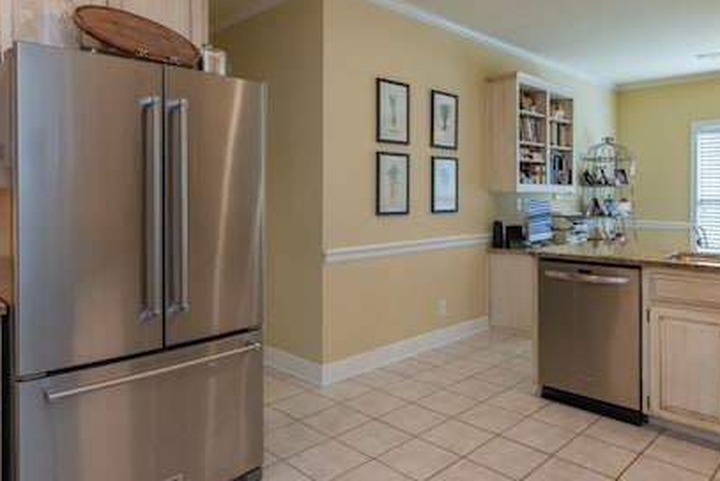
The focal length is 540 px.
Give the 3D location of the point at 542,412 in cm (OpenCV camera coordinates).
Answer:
(111, 104, 315)

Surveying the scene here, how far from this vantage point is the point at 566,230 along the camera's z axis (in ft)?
18.3

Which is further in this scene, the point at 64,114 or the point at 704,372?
the point at 704,372

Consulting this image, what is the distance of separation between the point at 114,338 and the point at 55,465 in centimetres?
46

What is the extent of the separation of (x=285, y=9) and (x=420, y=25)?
108 cm

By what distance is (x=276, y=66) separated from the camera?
4096 millimetres

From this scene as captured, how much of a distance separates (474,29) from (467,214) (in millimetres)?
1673

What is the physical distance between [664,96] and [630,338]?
5151mm

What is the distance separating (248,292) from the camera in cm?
245

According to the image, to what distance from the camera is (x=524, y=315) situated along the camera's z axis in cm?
482

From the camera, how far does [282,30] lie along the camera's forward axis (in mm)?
4042

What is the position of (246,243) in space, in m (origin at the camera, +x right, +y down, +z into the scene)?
(-0.48, 0.01, 2.42)

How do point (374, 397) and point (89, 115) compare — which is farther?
point (374, 397)

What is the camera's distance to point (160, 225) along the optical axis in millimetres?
2145

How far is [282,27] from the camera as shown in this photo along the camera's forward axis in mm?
4040

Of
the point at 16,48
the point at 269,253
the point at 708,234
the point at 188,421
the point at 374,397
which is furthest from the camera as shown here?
the point at 708,234

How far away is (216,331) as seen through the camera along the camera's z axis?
2357 millimetres

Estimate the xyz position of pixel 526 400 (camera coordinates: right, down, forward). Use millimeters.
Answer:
(1072, 1022, 3340)

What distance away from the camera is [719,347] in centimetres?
256

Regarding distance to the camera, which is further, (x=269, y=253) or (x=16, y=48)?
(x=269, y=253)

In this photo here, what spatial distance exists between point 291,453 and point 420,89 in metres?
2.91

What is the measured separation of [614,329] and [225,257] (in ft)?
7.06

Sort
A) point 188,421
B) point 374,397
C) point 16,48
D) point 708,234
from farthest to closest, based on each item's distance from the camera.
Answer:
point 708,234 > point 374,397 > point 188,421 > point 16,48
